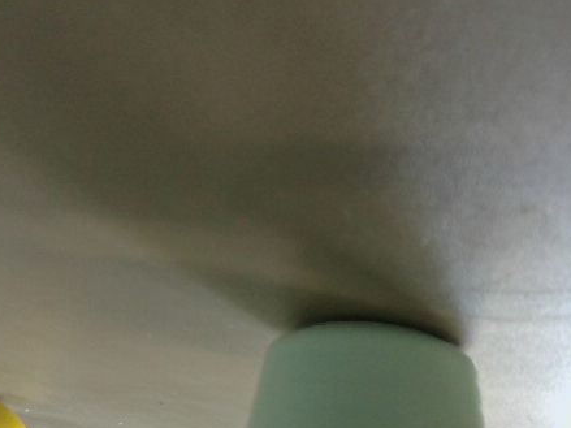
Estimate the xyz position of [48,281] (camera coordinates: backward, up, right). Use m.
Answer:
(-0.171, -0.019, -0.067)

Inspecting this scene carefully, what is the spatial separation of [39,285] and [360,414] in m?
0.102

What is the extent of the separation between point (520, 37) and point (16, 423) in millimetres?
486

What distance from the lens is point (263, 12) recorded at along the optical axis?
0.067 m

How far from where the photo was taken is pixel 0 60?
8.4 centimetres

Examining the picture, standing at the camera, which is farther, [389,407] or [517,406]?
[517,406]

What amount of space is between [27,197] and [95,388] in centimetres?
23.6

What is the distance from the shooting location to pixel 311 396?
0.135 meters

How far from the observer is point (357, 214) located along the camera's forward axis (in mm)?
104

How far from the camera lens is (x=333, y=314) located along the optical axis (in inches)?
6.01

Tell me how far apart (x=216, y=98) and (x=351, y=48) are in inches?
0.85

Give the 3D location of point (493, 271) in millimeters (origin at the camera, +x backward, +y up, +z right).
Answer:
(-114, -11, 40)

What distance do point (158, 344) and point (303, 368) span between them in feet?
0.292

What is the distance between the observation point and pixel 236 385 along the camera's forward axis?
10.03 inches

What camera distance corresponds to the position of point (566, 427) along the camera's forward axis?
217 mm

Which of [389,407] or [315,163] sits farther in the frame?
[389,407]

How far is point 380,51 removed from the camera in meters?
0.069

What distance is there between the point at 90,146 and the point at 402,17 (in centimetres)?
5.8

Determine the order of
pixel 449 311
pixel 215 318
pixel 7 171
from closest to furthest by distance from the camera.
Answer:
pixel 7 171 < pixel 449 311 < pixel 215 318

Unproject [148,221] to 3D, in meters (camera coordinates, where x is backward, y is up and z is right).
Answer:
(-0.123, -0.002, -0.028)

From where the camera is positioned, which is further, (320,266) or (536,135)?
(320,266)

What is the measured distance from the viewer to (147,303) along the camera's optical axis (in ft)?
0.569

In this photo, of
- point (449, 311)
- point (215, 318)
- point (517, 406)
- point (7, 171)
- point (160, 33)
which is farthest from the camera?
point (517, 406)
